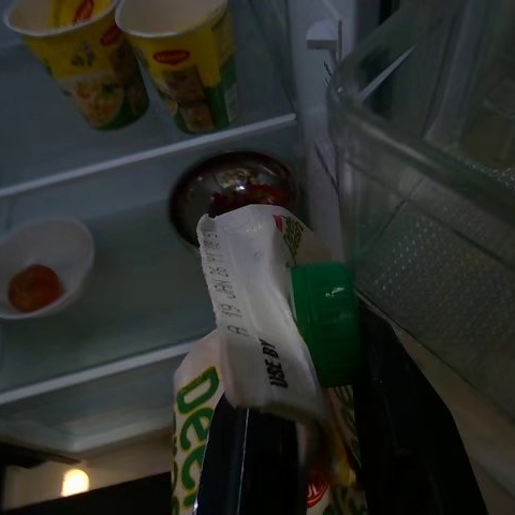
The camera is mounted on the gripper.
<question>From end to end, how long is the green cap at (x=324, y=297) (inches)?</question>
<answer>Best guess, 0.9 in.</answer>
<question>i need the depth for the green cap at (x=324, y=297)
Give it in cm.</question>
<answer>Roughly 8.0 cm from the viewpoint.</answer>
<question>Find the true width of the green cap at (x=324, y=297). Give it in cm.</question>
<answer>1.1 cm</answer>
